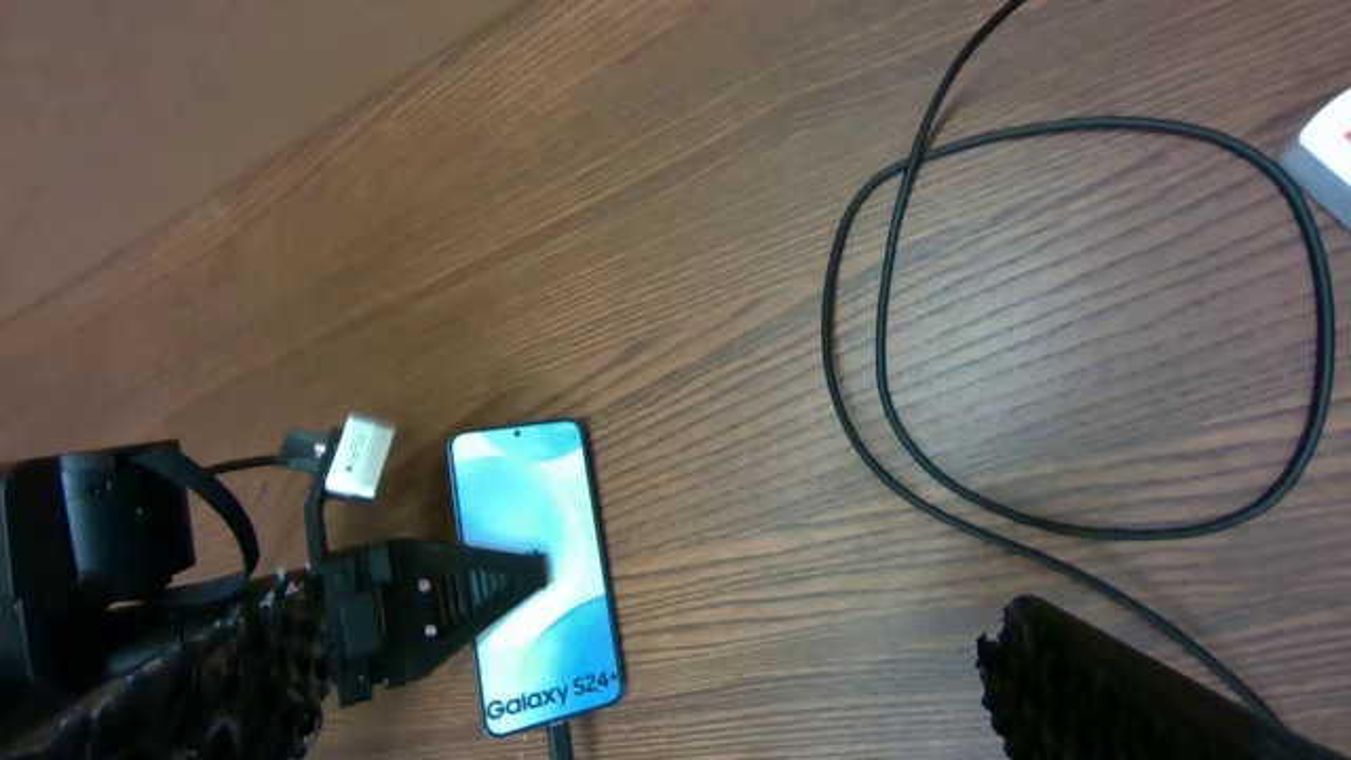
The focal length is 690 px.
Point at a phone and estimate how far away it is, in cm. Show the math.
Location: (522, 484)
Edge pixels: (516, 427), (556, 720)
Apparent span = sqrt((556 - 516)^2 + (720 - 427)^2) = 296 px
True span: about 15.5 cm
Depth = focal length * true span / apparent span = 690 * 15.5 / 296 = 36.1 cm
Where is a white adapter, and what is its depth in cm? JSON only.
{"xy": [1316, 159], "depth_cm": 26.3}
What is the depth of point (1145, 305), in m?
0.300
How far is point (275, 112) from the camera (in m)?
0.513
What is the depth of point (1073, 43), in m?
0.323
